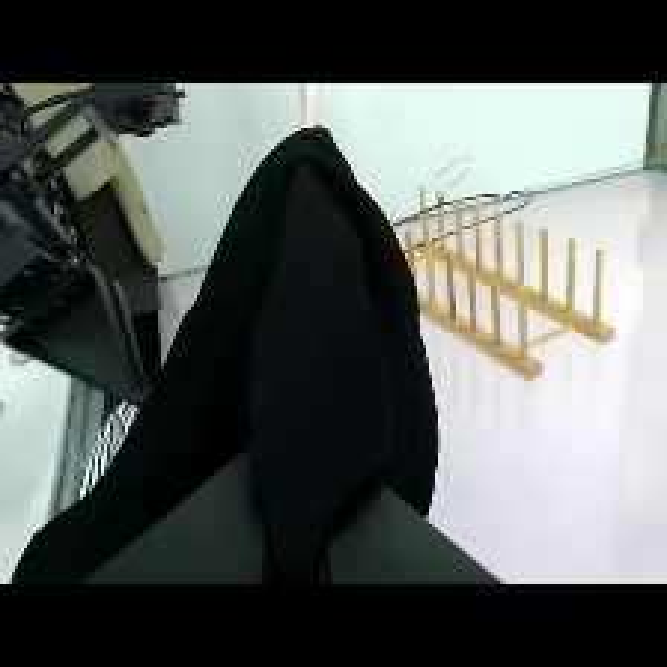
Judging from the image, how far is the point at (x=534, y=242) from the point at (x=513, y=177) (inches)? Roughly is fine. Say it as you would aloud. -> nine inches
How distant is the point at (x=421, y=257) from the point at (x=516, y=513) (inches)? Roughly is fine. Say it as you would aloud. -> twenty-one inches
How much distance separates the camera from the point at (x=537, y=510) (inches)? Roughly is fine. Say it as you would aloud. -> twenty-two inches
